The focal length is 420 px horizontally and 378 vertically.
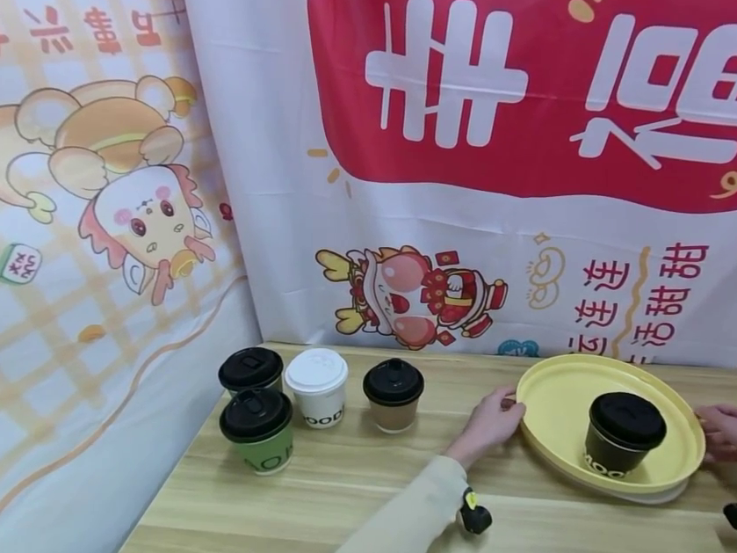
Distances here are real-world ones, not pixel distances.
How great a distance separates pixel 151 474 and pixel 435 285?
52.8 cm

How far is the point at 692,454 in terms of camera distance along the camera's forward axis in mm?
538

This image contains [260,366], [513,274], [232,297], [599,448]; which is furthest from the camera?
[232,297]

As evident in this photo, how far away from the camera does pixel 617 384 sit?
63.8 centimetres

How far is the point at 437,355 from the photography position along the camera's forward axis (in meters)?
0.80

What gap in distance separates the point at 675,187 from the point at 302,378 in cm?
62.0

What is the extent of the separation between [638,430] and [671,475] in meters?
0.14

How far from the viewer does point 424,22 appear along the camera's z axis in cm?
51.9

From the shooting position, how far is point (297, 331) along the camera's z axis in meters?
0.85

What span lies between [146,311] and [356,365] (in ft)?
1.19

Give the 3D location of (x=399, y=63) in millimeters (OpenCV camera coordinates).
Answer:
(43, -313, 564)

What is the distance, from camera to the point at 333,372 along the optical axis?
631mm

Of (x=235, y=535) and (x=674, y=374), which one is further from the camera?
(x=674, y=374)

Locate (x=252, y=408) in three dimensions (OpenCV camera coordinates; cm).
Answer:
(-14.9, 19.1, 56.8)

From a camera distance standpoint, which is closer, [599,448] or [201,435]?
[599,448]

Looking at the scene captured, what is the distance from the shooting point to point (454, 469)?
493 millimetres

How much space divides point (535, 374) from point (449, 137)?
427 mm

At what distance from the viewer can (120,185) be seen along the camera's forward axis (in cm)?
56.9

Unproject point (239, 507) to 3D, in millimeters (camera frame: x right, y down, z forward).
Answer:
(-164, 333, 566)

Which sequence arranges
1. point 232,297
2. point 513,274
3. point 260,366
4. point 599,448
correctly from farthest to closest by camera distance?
point 232,297, point 513,274, point 260,366, point 599,448

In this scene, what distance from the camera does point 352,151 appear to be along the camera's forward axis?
636 millimetres

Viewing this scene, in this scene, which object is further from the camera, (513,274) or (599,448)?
(513,274)

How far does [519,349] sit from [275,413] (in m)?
0.48
